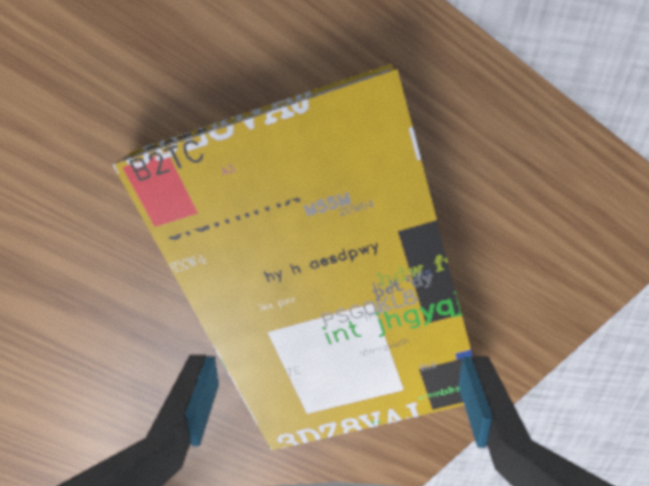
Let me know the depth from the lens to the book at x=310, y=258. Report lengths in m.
0.222 m
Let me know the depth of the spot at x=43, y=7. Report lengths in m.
0.193 m
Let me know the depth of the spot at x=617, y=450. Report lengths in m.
0.311 m
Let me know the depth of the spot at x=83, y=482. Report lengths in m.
0.088 m
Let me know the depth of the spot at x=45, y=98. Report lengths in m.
0.211 m
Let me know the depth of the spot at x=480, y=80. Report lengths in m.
0.202 m
